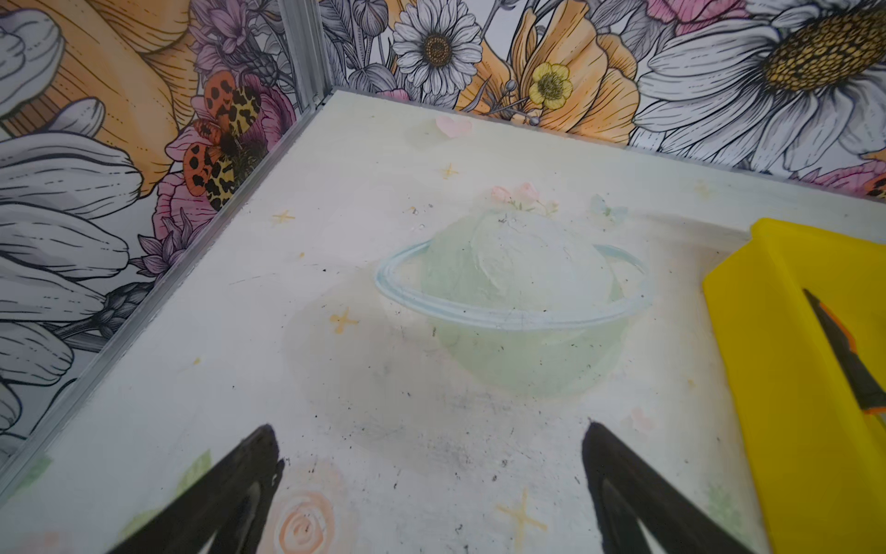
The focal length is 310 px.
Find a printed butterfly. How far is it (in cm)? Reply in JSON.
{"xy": [219, 164], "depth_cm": 37.9}
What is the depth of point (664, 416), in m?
0.241
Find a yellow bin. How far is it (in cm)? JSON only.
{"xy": [770, 374], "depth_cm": 22.0}
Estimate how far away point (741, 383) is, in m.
0.241
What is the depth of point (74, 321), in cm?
26.1
